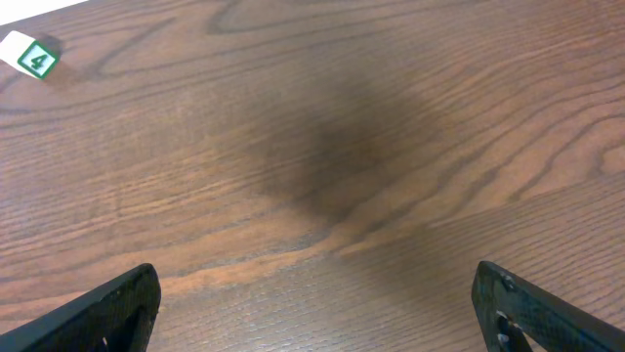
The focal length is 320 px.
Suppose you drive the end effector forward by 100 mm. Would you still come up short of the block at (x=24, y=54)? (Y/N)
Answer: Y.
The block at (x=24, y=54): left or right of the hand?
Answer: Left.
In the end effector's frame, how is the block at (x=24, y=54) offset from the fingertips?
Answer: 277 mm to the left, 51 mm up, 251 mm forward.
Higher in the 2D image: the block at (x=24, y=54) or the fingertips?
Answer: The block at (x=24, y=54).
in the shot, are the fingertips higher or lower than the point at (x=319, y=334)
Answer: Higher.
